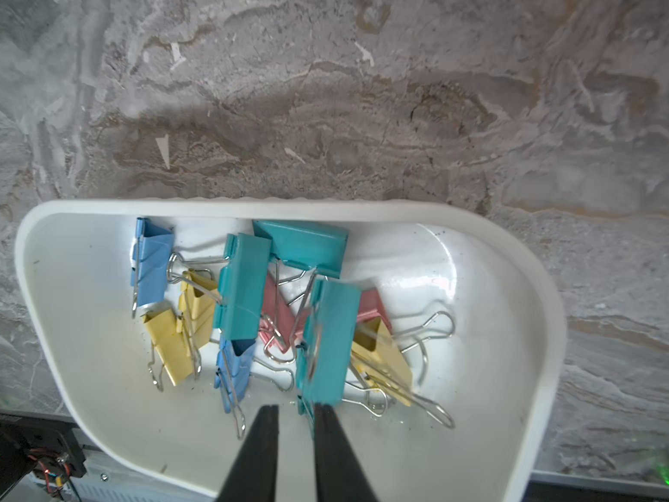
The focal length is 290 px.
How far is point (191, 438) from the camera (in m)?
0.20
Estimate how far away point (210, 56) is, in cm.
15.4
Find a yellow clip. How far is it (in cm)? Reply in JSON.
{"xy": [161, 325], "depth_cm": 20.6}
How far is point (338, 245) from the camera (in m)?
0.15
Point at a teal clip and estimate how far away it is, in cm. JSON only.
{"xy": [310, 244], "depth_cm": 15.4}
